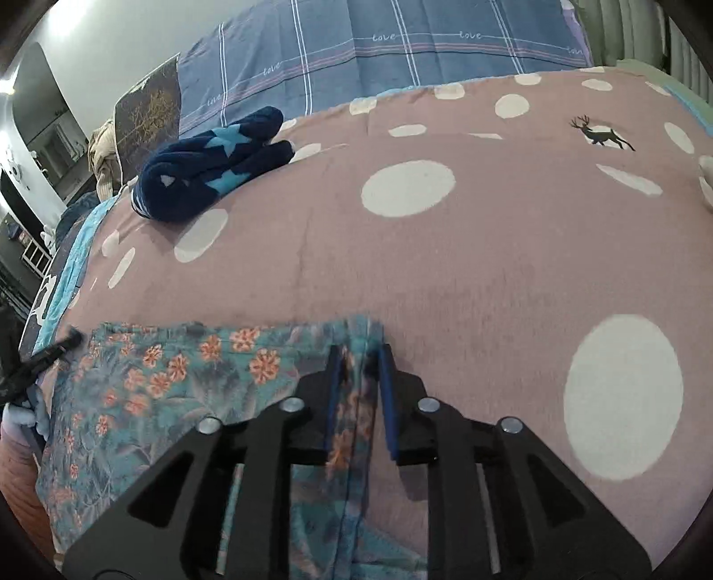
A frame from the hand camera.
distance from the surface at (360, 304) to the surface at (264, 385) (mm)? The vector from the surface at (360, 304) to the surface at (264, 385) has a length of 64 mm.
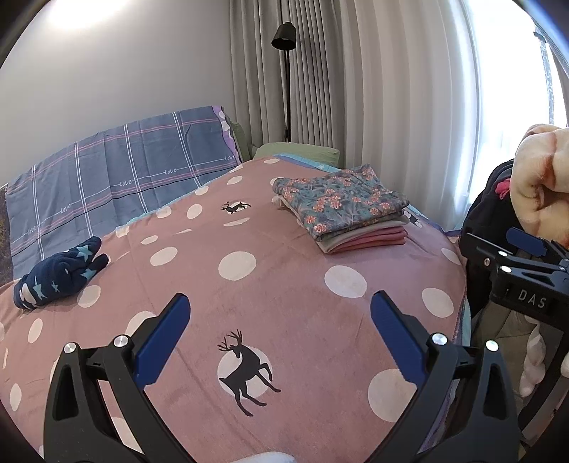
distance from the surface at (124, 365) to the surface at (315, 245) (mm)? The vector from the surface at (124, 365) to the surface at (315, 245) has a length of 377 mm.
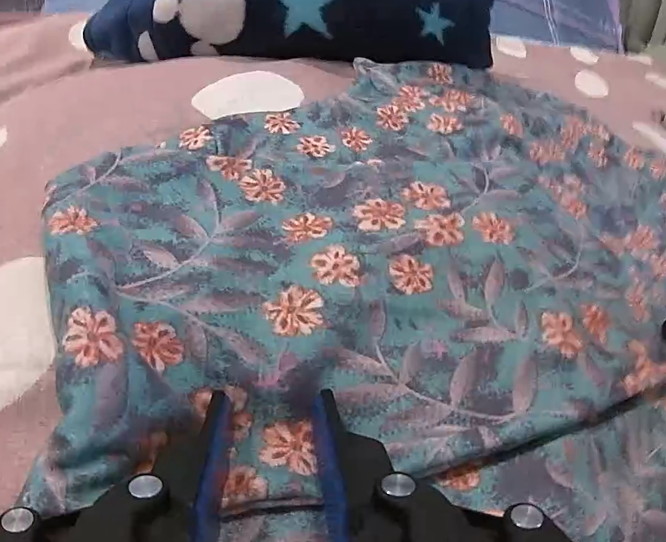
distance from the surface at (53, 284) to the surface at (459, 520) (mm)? The vector from the surface at (53, 284) to the surface at (459, 520) has a length of 132 mm.
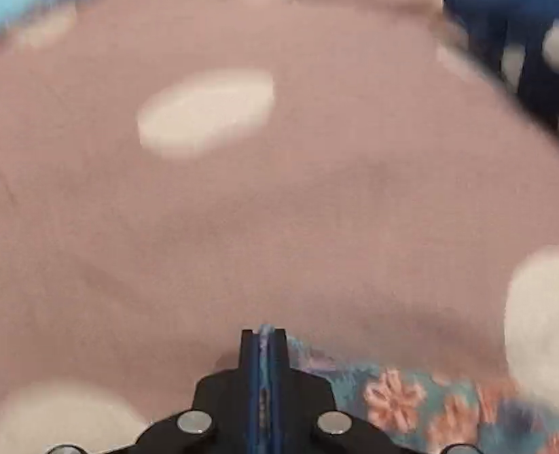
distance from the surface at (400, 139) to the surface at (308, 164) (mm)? The vector from the surface at (400, 139) to the surface at (308, 164) has a length of 47 mm.
